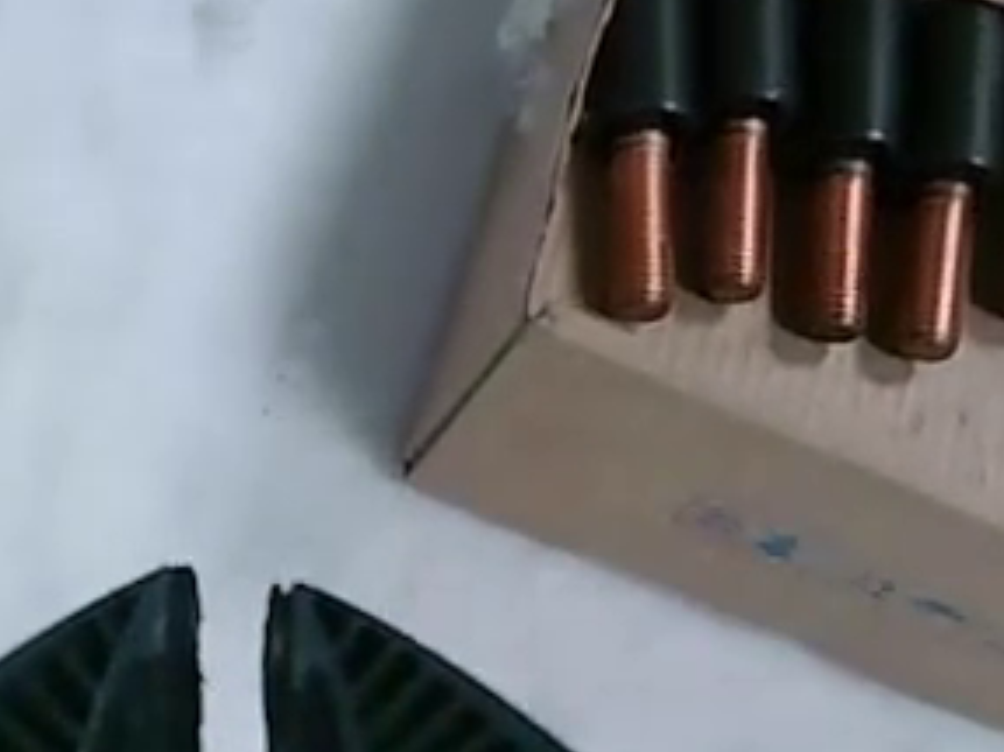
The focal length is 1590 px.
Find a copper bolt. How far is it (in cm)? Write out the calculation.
Position in the image: (641, 152)
Edge pixels: (640, 131), (640, 323)
Apparent size = 323 - 131 = 192 px
True size ~ 3.2 cm
Distance = focal length * true size / apparent size = 1590 * 3.2 / 192 = 26.5 cm
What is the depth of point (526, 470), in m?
0.214
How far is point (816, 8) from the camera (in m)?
0.268
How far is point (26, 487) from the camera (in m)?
0.216
